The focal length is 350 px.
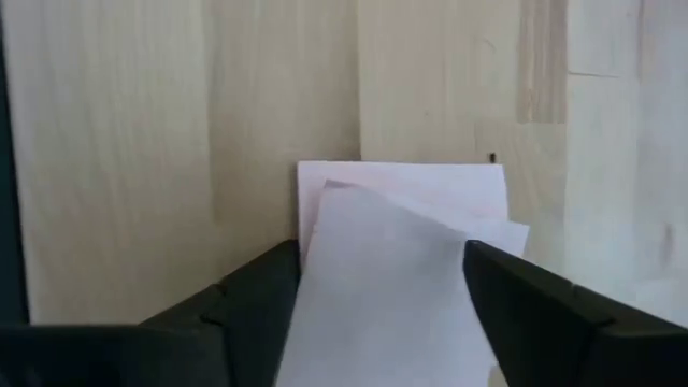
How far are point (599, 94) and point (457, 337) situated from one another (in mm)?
103

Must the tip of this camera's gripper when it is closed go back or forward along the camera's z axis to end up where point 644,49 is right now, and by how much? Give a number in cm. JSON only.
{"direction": "forward", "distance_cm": 2.7}

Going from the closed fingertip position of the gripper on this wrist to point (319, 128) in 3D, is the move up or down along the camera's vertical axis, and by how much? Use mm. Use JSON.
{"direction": "up", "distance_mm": 37}

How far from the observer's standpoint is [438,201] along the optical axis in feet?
0.34

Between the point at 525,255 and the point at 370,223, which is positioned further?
the point at 525,255

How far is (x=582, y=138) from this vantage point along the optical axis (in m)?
0.13

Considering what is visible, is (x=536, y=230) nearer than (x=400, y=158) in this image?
No

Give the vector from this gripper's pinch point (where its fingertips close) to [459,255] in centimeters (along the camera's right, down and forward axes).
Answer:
(2.6, 0.1, 0.2)

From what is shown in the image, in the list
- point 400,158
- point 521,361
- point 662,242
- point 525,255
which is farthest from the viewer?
point 662,242

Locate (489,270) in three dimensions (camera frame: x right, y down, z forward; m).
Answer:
(0.036, 0.019, 0.087)

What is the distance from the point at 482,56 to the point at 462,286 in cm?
7.2

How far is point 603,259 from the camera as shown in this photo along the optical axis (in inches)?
6.15

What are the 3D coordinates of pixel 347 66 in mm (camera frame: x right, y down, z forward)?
(1, -34, 92)

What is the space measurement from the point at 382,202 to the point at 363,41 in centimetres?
4.3

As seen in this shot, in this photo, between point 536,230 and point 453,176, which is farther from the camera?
point 536,230

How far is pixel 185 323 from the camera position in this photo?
6.0cm

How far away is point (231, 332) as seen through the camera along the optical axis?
0.06 meters

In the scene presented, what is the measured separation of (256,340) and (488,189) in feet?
0.27

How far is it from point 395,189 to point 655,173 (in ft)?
0.48

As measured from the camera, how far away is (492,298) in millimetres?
86

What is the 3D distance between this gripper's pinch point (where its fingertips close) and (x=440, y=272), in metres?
0.02

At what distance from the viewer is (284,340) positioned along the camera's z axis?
90 millimetres

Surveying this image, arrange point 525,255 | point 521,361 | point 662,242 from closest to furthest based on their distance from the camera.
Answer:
point 521,361 → point 525,255 → point 662,242

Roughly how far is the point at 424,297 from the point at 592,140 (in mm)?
90

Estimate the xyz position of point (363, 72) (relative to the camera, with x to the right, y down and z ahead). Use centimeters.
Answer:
(0.5, -3.1, 8.9)

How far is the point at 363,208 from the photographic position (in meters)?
0.10

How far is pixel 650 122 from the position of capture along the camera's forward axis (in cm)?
15.1
